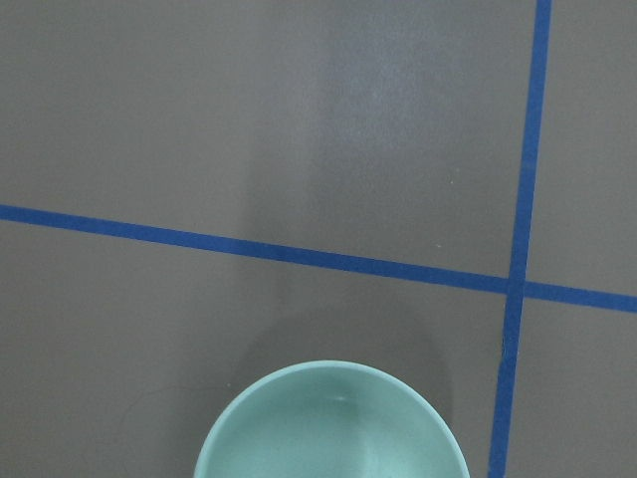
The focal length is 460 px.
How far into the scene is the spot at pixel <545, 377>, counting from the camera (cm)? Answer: About 27.9 cm.
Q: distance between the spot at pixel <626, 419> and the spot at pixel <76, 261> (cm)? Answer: They're about 35.9 cm apart.
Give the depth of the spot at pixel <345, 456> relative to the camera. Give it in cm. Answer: Depth: 27.4 cm.
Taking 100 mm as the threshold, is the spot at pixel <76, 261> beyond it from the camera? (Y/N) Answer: Y
